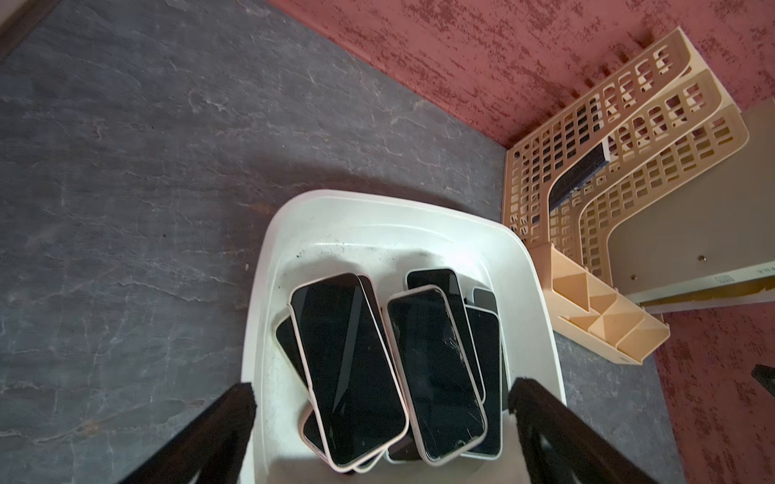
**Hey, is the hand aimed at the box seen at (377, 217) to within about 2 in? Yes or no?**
yes

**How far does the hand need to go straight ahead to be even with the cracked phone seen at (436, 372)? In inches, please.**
5.2 in

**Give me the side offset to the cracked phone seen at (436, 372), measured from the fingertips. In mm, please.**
right: 54 mm

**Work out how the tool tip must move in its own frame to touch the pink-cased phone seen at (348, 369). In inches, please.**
left: 1.3 in, down: 4.8 in, forward: 4.3 in

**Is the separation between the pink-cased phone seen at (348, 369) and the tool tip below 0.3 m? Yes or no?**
yes

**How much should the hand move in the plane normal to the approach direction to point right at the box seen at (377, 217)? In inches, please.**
left: 0.3 in, down: 1.3 in

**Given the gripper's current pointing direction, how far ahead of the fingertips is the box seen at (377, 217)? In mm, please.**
228 mm

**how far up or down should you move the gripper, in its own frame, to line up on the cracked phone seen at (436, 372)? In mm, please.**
down: 155 mm

